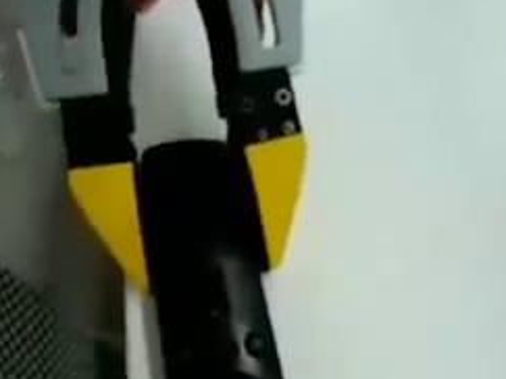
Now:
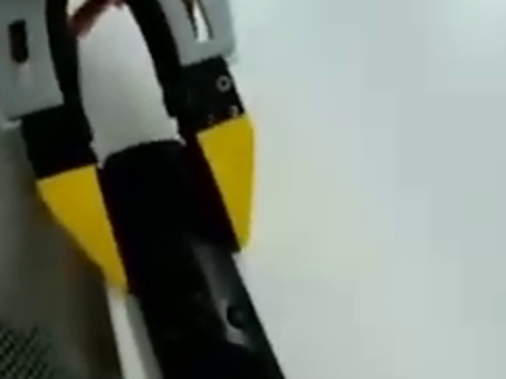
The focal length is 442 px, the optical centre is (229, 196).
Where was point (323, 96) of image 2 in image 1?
[379, 115]
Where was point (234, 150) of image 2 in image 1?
[281, 171]
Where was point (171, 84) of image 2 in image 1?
[226, 87]
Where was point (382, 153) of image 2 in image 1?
[427, 186]
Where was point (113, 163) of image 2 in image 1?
[151, 157]
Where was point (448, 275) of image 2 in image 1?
[468, 326]
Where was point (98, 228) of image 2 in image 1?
[126, 225]
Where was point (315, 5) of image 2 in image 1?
[385, 15]
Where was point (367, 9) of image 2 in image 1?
[437, 28]
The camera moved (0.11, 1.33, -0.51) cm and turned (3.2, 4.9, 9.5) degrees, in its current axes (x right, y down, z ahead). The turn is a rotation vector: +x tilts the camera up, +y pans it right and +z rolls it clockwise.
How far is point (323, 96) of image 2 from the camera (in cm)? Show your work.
In image 1: (379, 115)
Lens distortion: too large to triangulate
Depth by eye ≈ 22.8 cm
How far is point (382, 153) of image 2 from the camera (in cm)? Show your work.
In image 1: (427, 186)
Lens distortion: too large to triangulate
Depth by eye ≈ 20.7 cm
